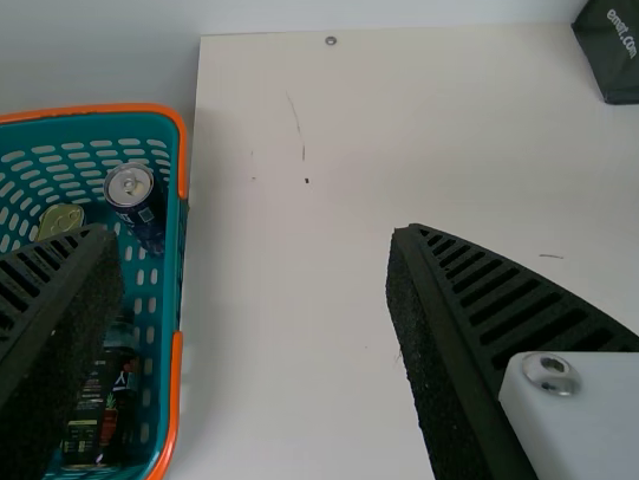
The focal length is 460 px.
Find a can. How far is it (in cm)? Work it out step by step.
Pixel: (62, 219)
Edge pixels: (40, 225), (83, 210)
Apparent size = sqrt((83 - 40)^2 + (225 - 210)^2) = 46 px
Physical size ≈ 5.7 cm
Depth = focal length * physical size / apparent size = 460 * 5.7 / 46 = 57.0 cm
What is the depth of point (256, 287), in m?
0.450
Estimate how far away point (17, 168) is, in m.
0.545
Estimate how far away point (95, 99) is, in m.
0.696
